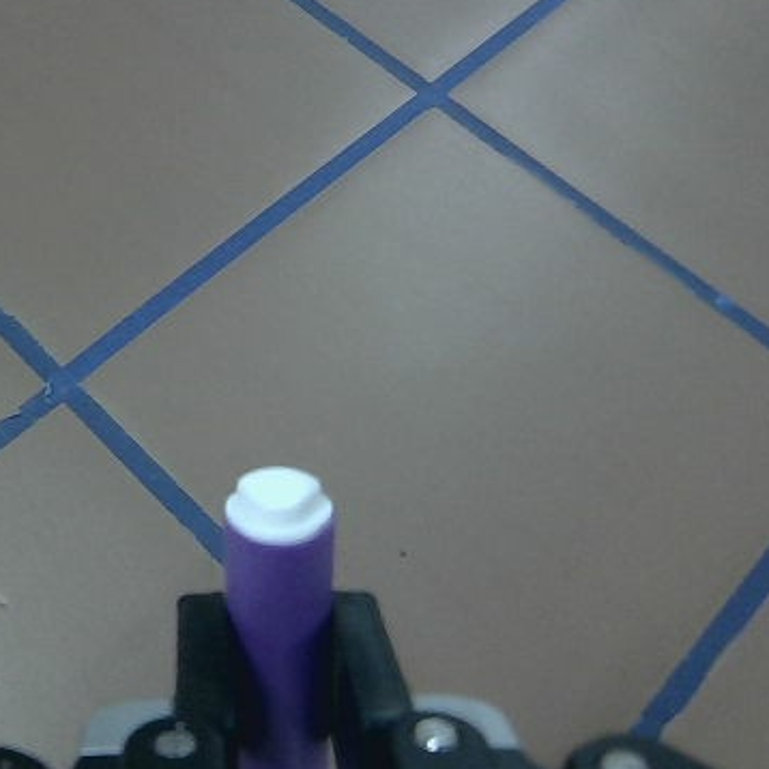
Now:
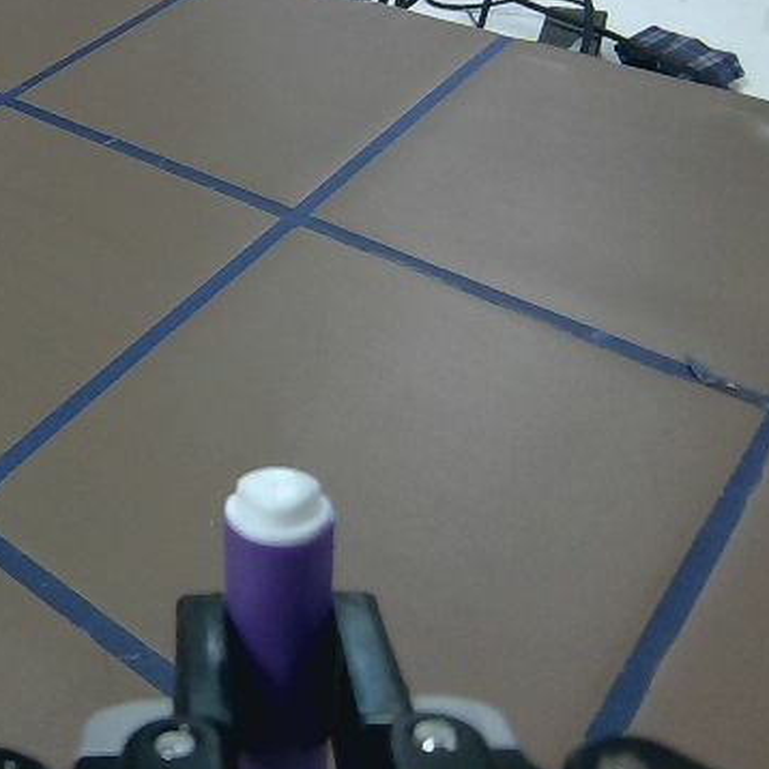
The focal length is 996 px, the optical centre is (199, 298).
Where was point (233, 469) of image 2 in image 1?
[343, 385]
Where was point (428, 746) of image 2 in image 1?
on the gripper
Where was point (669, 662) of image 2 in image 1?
[727, 657]
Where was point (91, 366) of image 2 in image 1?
[206, 238]
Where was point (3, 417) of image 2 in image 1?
[115, 282]
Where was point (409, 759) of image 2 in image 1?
on the gripper
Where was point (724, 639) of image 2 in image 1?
out of view
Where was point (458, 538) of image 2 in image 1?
[554, 498]
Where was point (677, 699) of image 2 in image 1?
[728, 693]
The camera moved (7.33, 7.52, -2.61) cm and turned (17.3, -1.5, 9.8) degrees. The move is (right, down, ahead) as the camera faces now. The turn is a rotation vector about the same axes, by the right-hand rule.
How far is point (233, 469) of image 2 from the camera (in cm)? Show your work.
Match in image 1: (343, 385)
Lens distortion: small
With the camera's turn undone = (343, 385) rotated by (-17.3, 1.5, -9.8) degrees = (422, 675)
Shift in y = 675 − 469 = 206 px
Pixels from centre = 675 − 298 = 377 px
Depth = (focal length × move down − pixels from centre × move ahead) / shift = (996 × 7.52 − 377 × (-2.61)) / 206 = (7489.92 − (-983.97)) / 206 = 8473.89 / 206 = 41.1 cm
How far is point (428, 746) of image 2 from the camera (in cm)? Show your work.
Match in image 1: it moves with the camera, so can't triangulate
Depth by eye ≈ 11.2 cm
